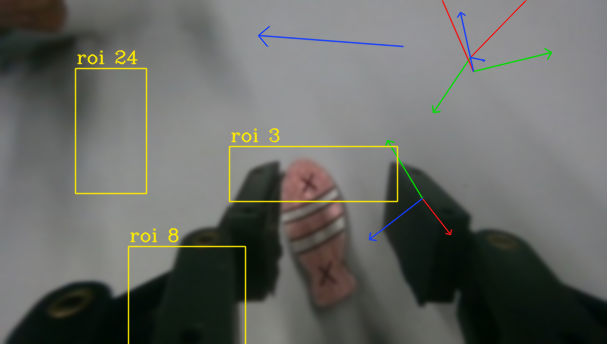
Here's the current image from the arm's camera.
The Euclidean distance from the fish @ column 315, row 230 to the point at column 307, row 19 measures 13 cm.
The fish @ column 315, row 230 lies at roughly 12 cm from the camera.
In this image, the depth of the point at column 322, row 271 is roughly 11 cm.
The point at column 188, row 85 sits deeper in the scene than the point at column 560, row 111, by 4 cm.
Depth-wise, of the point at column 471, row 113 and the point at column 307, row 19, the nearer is the point at column 471, row 113.
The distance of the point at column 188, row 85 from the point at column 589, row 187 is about 19 cm.
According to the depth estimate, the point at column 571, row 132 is 13 cm from the camera.
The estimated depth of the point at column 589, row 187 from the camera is 11 cm.
